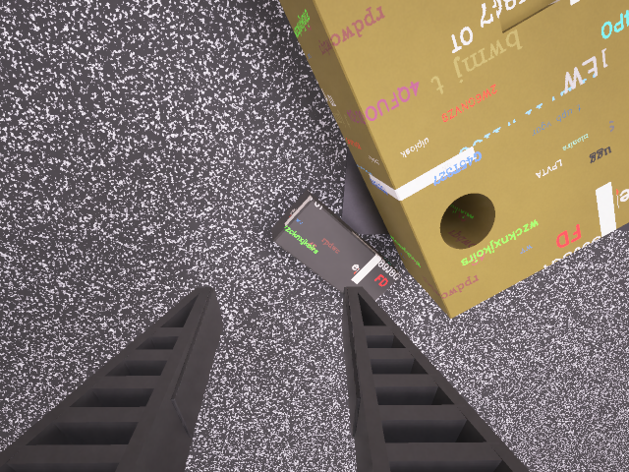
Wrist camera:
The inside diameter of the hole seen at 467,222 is 23 mm.
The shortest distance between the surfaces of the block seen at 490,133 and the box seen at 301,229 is 6 mm.
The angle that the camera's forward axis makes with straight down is 24°.
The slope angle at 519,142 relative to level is 0°.
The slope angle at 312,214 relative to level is 0°.
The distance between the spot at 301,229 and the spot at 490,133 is 82 mm.
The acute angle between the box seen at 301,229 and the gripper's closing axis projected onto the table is 43°.
